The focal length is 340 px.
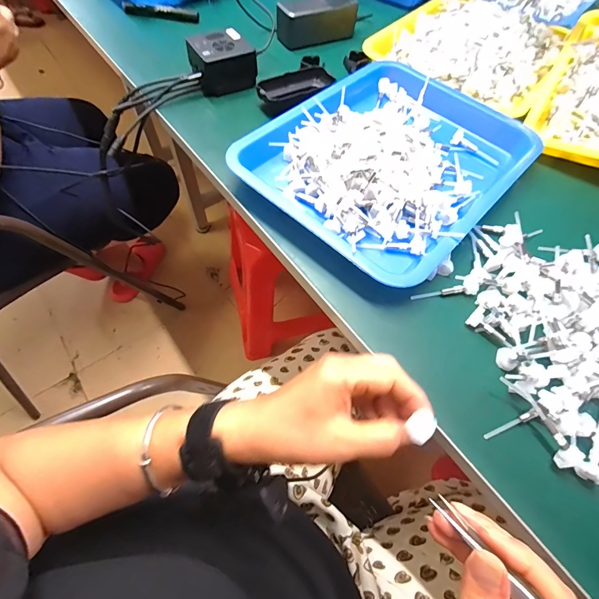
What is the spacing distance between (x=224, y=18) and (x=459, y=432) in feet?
2.484

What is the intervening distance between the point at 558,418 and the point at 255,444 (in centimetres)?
24.5

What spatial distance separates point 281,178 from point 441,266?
204mm

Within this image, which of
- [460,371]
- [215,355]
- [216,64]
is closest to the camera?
[460,371]

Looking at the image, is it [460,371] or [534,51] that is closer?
[460,371]

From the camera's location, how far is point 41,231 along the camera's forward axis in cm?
63.2

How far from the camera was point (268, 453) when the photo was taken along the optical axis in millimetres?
224

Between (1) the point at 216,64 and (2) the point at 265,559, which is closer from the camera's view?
(2) the point at 265,559

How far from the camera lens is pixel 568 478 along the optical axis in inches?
10.47

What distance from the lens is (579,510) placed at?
0.840ft

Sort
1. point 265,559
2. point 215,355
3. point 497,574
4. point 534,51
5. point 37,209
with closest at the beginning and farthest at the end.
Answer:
point 497,574 → point 265,559 → point 534,51 → point 37,209 → point 215,355

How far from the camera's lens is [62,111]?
2.928 feet

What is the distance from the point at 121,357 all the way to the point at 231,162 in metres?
0.887

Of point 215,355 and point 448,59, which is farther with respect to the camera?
point 215,355

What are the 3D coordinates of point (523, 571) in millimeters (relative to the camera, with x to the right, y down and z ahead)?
(118, 144, 179)

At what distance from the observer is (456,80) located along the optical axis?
0.494 m

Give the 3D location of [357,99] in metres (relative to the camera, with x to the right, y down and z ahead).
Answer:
(0.085, -0.296, 0.504)

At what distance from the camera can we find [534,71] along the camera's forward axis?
524 mm

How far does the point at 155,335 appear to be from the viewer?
1.074 m

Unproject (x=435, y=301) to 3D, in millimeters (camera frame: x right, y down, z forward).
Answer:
(135, 2, 338)

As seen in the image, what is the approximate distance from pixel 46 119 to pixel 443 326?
1.081m

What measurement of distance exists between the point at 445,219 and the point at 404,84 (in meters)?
0.246

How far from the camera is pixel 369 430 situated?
230mm
